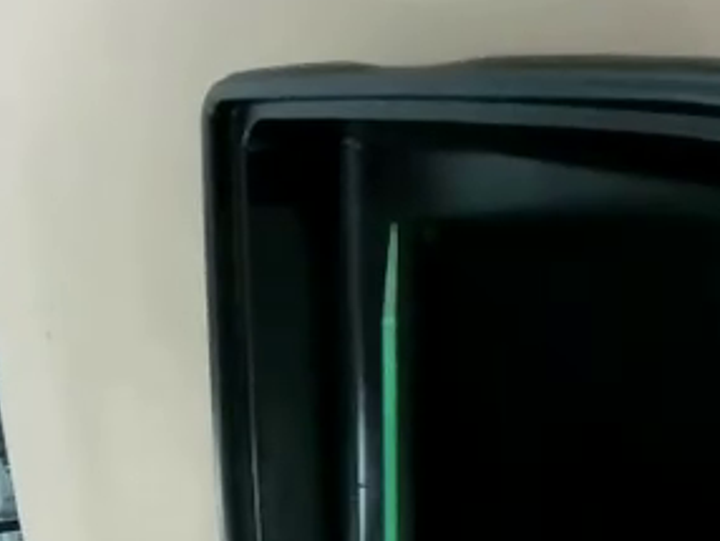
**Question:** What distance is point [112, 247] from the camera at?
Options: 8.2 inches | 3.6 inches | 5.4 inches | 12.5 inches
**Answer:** 12.5 inches

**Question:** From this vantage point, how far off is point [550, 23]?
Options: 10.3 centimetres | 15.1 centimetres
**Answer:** 15.1 centimetres

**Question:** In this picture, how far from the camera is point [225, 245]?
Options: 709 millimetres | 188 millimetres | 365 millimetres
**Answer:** 188 millimetres

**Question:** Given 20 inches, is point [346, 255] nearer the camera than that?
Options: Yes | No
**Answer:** Yes

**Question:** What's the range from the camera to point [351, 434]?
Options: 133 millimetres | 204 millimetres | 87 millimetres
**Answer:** 204 millimetres

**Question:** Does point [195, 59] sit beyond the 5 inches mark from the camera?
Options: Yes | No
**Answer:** Yes

